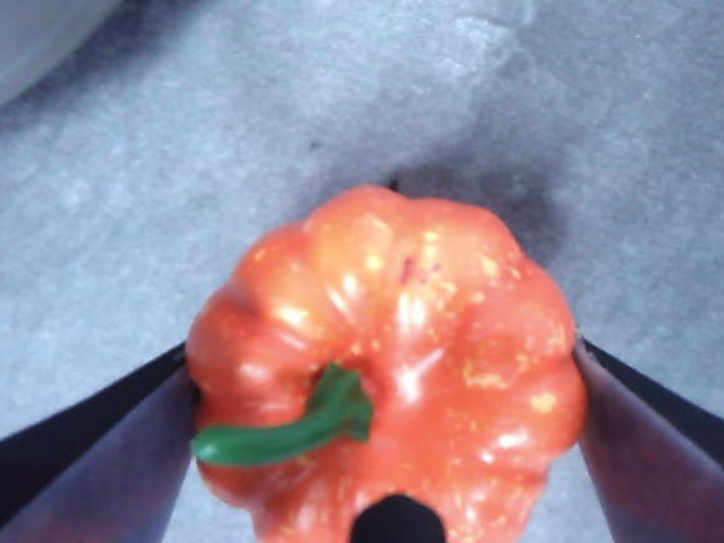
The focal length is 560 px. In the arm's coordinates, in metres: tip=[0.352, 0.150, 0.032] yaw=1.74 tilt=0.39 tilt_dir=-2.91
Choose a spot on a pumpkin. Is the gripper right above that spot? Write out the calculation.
Pumpkin: at (391, 331)
Going straight down, the gripper lands at: (387, 348)
Gap right in the picture ≈ 0.002 m
Gap up in the picture ≈ 0.009 m
Picture right, in the arm's axes = (cos(yaw), sin(yaw)) = (cos(1.74), sin(1.74)) = (-0.168, 0.986)
Picture up, in the arm's axes = (-sin(yaw), cos(yaw)) = (-0.986, -0.168)
Move = gap right × picture right + gap up × picture up = 0.002 × (-0.168, 0.986) + 0.009 × (-0.986, -0.168) = (-0.009, 0.000) m
Target = tip + move = (0.352, 0.150) + (-0.009, 0.000) = (0.343, 0.150) m
Length of the move = √((-0.009)² + 0.000²) = 0.009 m
Lined up (within 0.02 m)? 0.009 < 0.02, so yes
